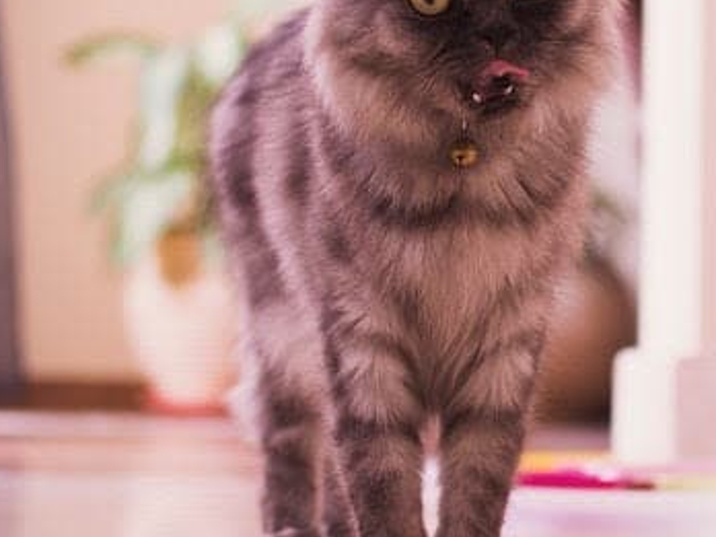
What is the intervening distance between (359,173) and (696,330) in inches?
49.5

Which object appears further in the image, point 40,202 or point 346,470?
point 40,202

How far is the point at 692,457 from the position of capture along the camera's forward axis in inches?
102

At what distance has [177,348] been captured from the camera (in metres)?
4.86

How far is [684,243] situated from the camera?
8.68 ft

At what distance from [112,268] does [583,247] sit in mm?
3732

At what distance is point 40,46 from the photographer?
5659 mm

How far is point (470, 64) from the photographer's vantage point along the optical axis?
137cm

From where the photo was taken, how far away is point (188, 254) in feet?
16.2

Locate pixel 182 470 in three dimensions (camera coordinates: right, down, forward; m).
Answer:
(-0.30, 0.34, 3.03)

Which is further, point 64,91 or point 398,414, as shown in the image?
point 64,91

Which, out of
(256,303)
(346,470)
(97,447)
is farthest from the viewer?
(97,447)

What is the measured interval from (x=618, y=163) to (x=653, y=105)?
2.41 m

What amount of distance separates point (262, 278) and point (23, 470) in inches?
47.6

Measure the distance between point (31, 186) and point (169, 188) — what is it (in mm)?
963

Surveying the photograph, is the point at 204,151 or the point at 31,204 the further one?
the point at 31,204

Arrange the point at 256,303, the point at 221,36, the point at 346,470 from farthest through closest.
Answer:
1. the point at 221,36
2. the point at 256,303
3. the point at 346,470

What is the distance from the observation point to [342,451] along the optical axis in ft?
4.83

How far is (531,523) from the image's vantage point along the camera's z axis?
2.16 metres

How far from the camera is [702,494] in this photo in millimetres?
2120

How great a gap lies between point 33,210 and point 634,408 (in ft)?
10.8

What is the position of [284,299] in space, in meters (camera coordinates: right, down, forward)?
(-0.07, 0.03, 1.79)

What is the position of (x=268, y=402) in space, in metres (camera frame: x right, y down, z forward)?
(-0.09, 0.14, 1.84)
